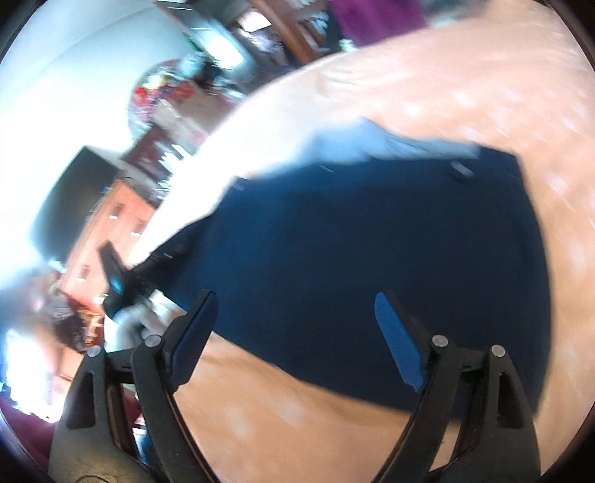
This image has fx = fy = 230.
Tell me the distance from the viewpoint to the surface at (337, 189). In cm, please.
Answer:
Roughly 31.6 centimetres from the viewpoint.
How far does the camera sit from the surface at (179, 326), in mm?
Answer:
82 millimetres or so.
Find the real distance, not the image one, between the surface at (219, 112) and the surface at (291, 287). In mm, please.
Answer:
About 1955 millimetres apart.
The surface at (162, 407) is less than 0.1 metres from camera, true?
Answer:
Yes.
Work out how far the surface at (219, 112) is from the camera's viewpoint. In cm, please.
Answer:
Its depth is about 171.9 centimetres.
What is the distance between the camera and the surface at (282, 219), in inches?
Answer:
About 13.7 inches from the camera.
